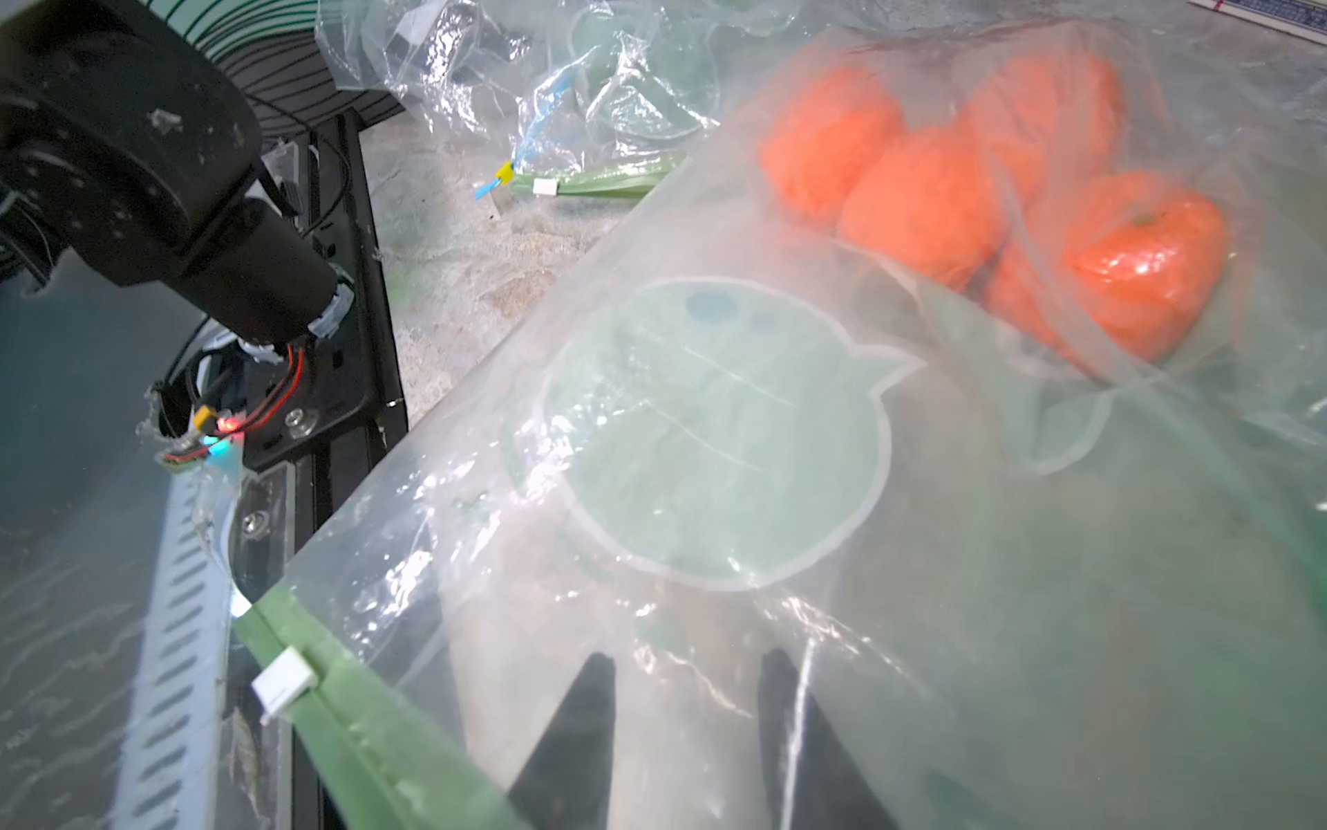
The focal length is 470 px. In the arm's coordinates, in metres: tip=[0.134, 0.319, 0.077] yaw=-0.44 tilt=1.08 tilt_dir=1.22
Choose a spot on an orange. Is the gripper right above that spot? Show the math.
Orange: at (831, 133)
Going straight down, the gripper lands at: (716, 708)
Error right in the picture ≈ 0.067 m
Error up in the picture ≈ 0.204 m
Picture right, in the arm's axes = (cos(yaw), sin(yaw)) = (cos(-0.44), sin(-0.44)) = (0.905, -0.426)
Picture up, in the arm's axes = (-sin(yaw), cos(yaw)) = (0.426, 0.905)
Move = error right * picture right + error up * picture up = 0.067 * (0.905, -0.426) + 0.204 * (0.426, 0.905) = (0.148, 0.156) m
Target = tip + move = (0.134, 0.319) + (0.148, 0.156) = (0.282, 0.475) m
Distance to move = sqrt(0.148^2 + 0.156^2) = 0.215 m
Lined up (within 0.02 m)? 0.215 >= 0.02, so no
